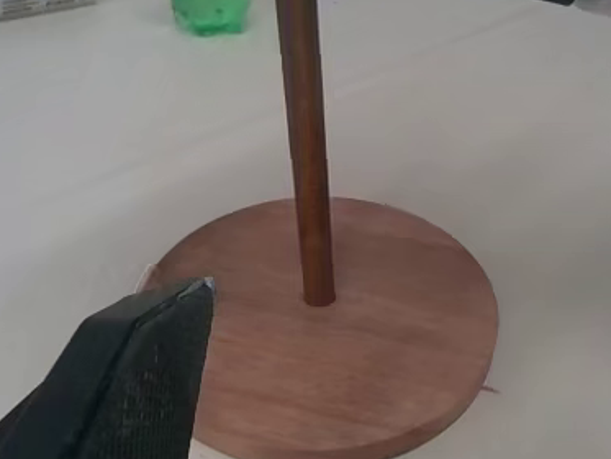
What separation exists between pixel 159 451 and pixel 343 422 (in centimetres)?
13.6

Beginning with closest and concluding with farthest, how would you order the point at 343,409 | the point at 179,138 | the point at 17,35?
the point at 343,409 → the point at 179,138 → the point at 17,35

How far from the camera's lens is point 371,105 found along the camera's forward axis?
42.3cm

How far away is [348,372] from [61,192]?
0.599 feet

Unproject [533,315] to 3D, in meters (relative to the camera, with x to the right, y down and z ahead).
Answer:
(0.096, 0.036, 0.263)

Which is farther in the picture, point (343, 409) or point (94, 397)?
point (343, 409)

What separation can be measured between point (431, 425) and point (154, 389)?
150mm

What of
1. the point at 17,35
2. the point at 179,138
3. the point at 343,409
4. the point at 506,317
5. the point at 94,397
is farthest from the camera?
the point at 17,35

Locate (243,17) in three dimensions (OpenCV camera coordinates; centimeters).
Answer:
(-4.8, -16.6, 51.7)

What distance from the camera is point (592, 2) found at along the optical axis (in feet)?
0.54

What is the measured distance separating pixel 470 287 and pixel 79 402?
0.21 m

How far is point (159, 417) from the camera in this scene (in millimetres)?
80

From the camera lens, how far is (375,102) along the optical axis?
428mm

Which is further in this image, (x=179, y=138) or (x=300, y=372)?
(x=179, y=138)

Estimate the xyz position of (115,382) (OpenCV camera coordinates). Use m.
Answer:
(-0.019, 0.016, 0.069)

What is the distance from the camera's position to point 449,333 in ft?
0.78

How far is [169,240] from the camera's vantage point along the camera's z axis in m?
0.30

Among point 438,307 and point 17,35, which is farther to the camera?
point 17,35

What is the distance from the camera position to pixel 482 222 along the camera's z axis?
31.6cm

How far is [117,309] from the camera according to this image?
0.276 ft

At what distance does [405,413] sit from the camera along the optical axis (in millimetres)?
210

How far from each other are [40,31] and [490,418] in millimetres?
448
